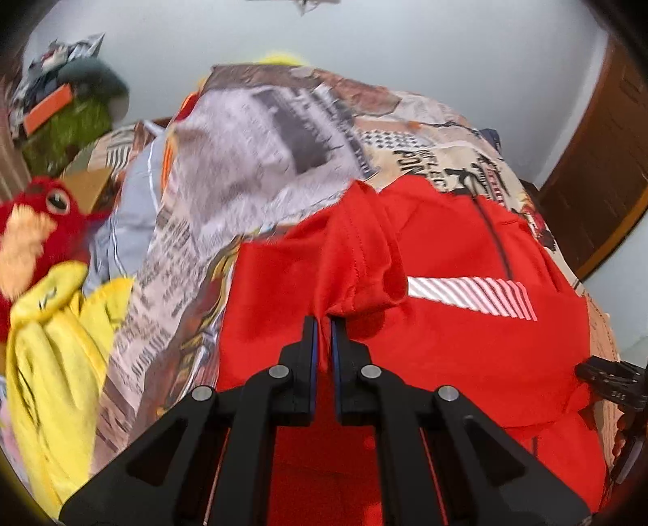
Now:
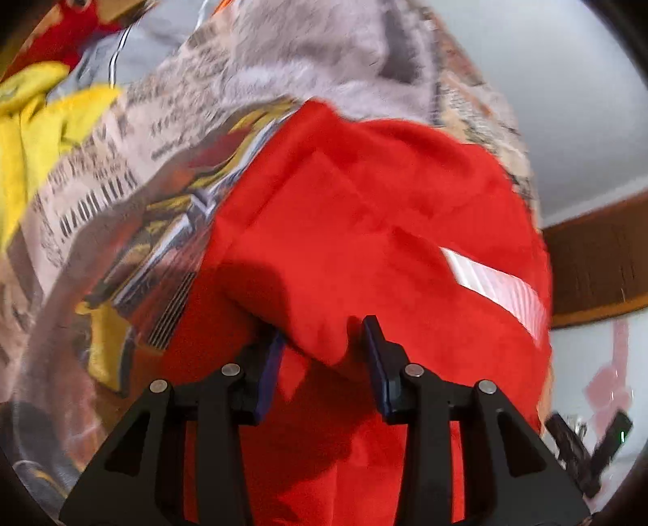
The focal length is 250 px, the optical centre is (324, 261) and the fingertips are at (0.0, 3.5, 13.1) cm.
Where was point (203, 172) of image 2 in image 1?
[205, 315]
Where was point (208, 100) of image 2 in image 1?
[190, 262]
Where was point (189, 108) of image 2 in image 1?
[181, 274]
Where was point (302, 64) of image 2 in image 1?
[239, 201]
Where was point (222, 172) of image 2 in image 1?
[216, 311]
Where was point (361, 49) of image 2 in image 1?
[269, 165]
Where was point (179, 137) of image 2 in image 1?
[183, 297]
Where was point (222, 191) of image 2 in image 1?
[219, 324]
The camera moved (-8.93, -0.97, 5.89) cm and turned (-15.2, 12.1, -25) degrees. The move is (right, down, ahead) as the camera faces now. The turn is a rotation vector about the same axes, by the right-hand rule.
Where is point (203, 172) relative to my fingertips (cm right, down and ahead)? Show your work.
Same point in image 1: (205, 315)
Lens distortion: too large to triangulate
Depth by eye ≈ 14.2 cm
Right of the camera ≈ -7.9 cm
Down from the camera ≈ -5.8 cm
Offset = (right, down, depth) - fingertips = (-7.9, -5.8, 14.2) - (0.0, 3.5, 13.1) = (-7.9, -9.3, 1.1) cm
Between the fingers? no
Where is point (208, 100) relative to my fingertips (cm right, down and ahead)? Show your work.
Same point in image 1: (190, 262)
Lens distortion: too large to triangulate
Depth by eye ≈ 16.2 cm
Right of the camera ≈ -9.9 cm
Down from the camera ≈ -13.7 cm
Offset = (right, down, depth) - fingertips = (-9.9, -13.7, 16.2) - (0.0, 3.5, 13.1) = (-9.9, -17.2, 3.1) cm
Between the fingers? no
